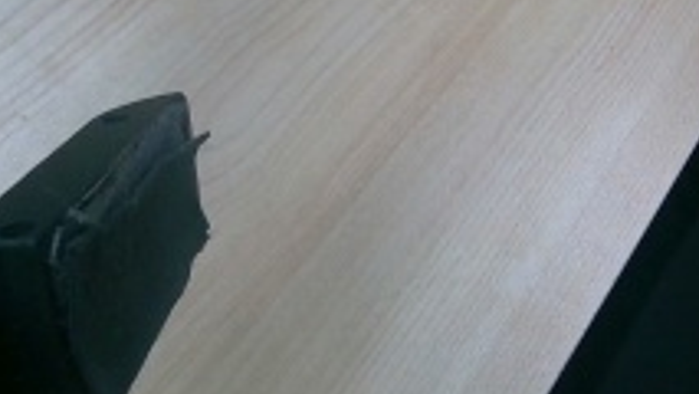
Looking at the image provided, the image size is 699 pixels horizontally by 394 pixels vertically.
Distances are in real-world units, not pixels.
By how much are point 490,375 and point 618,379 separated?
0.13 metres

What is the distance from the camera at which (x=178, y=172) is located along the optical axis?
3.96 inches

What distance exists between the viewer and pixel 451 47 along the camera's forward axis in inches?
9.68

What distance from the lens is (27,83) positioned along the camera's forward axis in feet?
0.74

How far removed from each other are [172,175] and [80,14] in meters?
0.16

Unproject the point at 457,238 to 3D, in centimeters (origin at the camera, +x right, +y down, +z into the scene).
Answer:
(3.5, 1.3, 23.0)

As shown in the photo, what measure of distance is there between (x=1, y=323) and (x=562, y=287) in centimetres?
18.9

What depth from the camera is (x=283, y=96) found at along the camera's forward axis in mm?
234

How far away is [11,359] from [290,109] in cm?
16.4

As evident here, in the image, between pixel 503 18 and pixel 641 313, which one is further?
pixel 641 313

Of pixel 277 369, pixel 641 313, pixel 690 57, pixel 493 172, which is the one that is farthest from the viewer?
pixel 641 313

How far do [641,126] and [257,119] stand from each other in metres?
0.14

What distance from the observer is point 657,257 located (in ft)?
1.05

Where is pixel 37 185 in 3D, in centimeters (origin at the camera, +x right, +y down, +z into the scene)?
(-3.4, -0.1, 8.2)

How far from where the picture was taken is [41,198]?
0.08m

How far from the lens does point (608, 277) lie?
23.4 cm

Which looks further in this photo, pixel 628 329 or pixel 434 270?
pixel 628 329

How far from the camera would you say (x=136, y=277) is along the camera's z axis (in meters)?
0.09

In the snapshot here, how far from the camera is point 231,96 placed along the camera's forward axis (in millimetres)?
232

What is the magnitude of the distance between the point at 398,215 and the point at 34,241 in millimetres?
165

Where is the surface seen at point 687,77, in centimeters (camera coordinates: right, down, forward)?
(12.8, -4.5, 25.6)

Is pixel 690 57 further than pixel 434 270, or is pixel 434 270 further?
pixel 690 57

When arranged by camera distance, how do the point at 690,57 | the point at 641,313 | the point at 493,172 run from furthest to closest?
the point at 641,313
the point at 690,57
the point at 493,172
